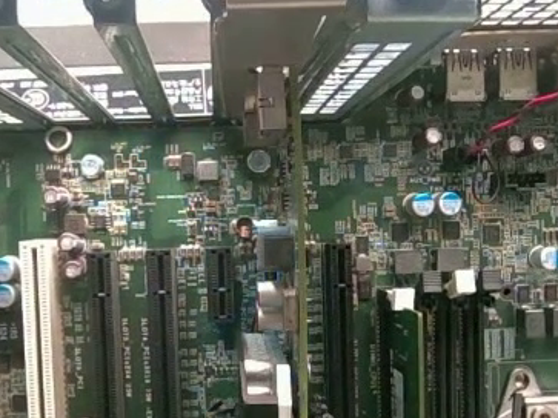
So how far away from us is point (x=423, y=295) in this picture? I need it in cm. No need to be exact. 20
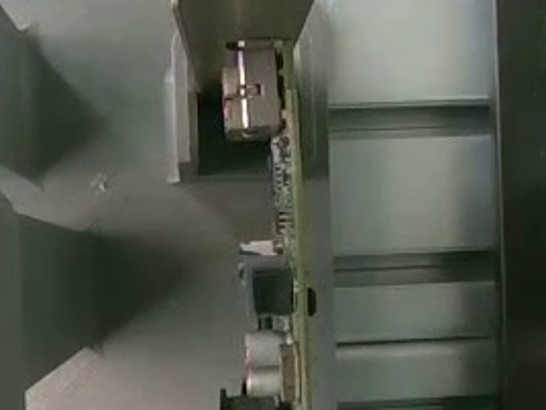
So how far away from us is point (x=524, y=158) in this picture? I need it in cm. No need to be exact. 21
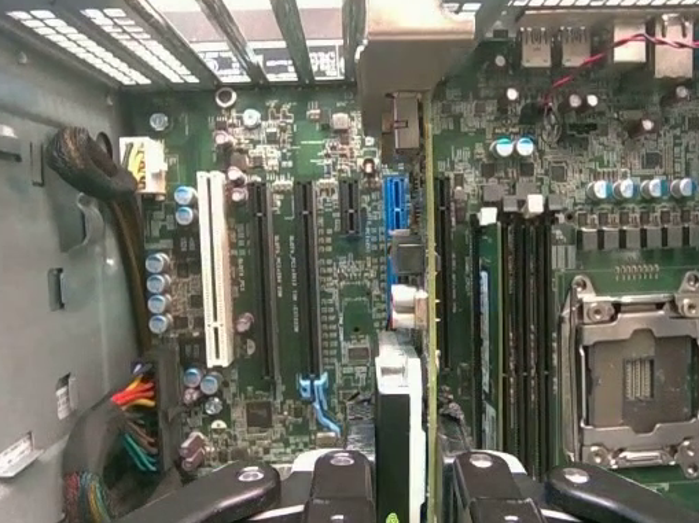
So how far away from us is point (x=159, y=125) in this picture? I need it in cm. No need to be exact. 25
